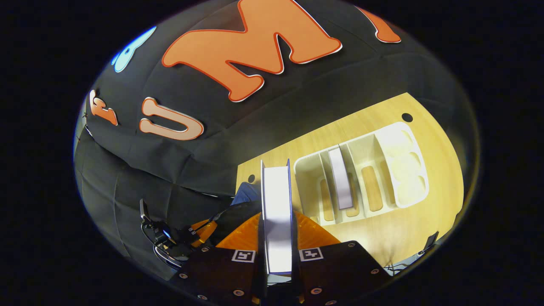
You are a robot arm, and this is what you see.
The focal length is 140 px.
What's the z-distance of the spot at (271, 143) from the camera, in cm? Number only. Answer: 69.3
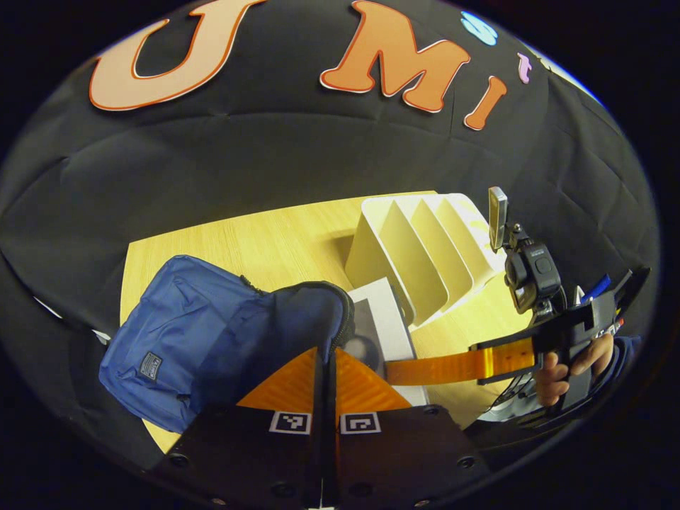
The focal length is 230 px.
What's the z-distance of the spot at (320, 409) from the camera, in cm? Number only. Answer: 7.3
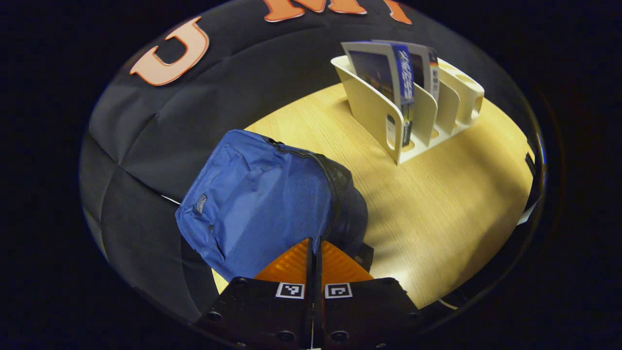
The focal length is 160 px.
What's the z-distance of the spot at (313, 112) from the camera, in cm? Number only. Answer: 44.1
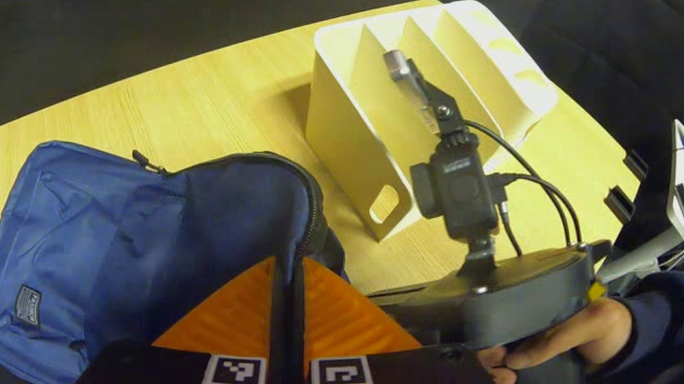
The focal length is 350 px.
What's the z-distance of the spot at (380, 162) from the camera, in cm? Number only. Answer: 35.2
